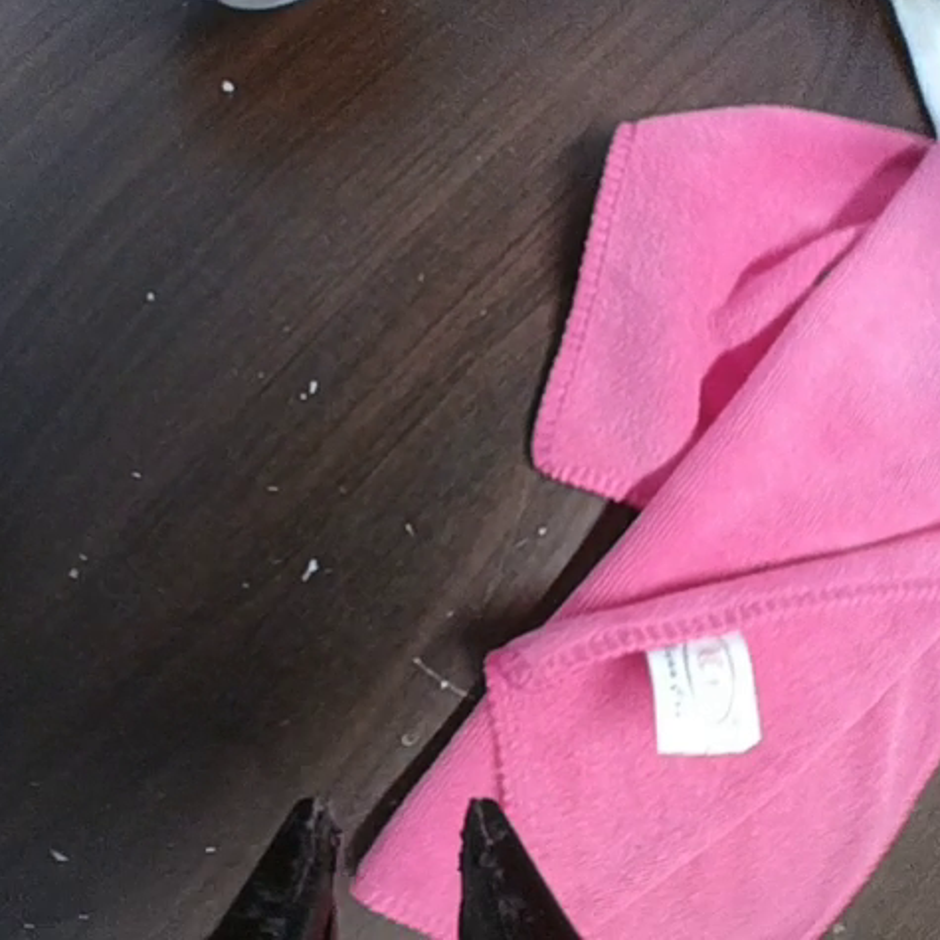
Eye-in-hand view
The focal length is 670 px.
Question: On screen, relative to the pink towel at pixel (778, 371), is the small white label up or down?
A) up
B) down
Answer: B)

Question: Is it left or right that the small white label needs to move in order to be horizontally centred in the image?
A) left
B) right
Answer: A)

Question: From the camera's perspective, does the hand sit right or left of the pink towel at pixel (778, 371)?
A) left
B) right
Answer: A)

